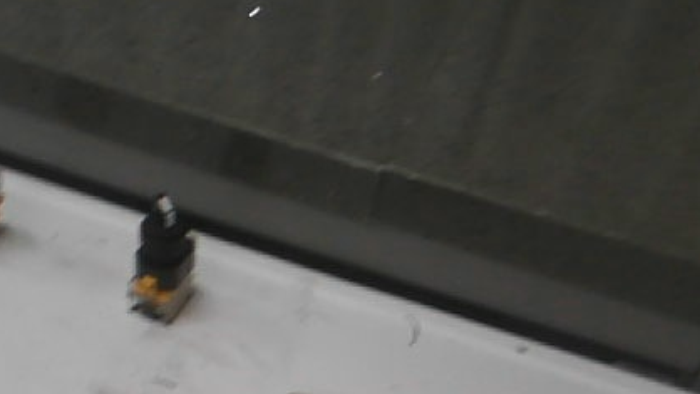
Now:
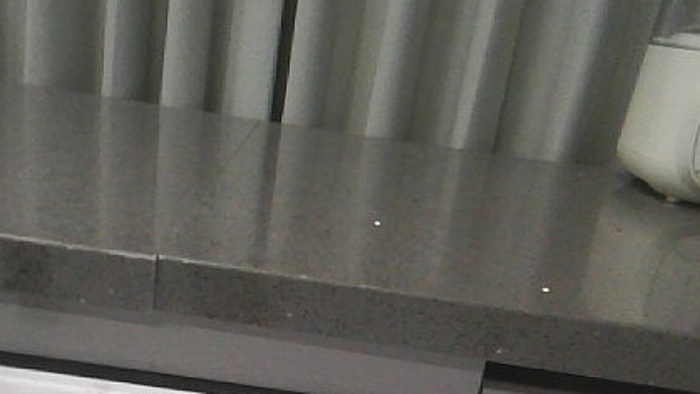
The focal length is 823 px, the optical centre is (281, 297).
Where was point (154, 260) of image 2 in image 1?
[379, 172]
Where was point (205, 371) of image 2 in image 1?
[414, 278]
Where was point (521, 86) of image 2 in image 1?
out of view
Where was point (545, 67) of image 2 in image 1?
out of view
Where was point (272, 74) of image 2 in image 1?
out of view
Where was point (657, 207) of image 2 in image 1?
out of view
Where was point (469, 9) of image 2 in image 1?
out of view
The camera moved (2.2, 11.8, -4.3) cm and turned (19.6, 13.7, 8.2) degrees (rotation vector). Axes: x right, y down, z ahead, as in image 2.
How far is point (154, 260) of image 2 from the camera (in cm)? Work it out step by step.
Same point in image 1: (379, 172)
Lens distortion: small
Without the rotation = (379, 172) rotated by (-19.6, -13.7, -8.2) degrees = (182, 458)
Disparity in y = 458 − 260 = 198 px
Pixels from centre = 458 − 297 = 161 px
Depth = (focal length × move down − pixels from centre × move ahead) / disparity = (823 × 11.8 − 161 × (-4.3)) / 198 = (9711.4 − (-692.3)) / 198 = 10403.7 / 198 = 52.5 cm
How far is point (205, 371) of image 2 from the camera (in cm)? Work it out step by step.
Same point in image 1: (414, 278)
Lens distortion: small
Without the rotation = (414, 278) rotated by (-19.6, -13.7, -8.2) degrees = (233, 562)
Disparity in y = 562 − 371 = 191 px
Pixels from centre = 562 − 297 = 265 px
Depth = (focal length × move down − pixels from centre × move ahead) / disparity = (823 × 11.8 − 265 × (-4.3)) / 191 = (9711.4 − (-1139.5)) / 191 = 10850.9 / 191 = 56.8 cm
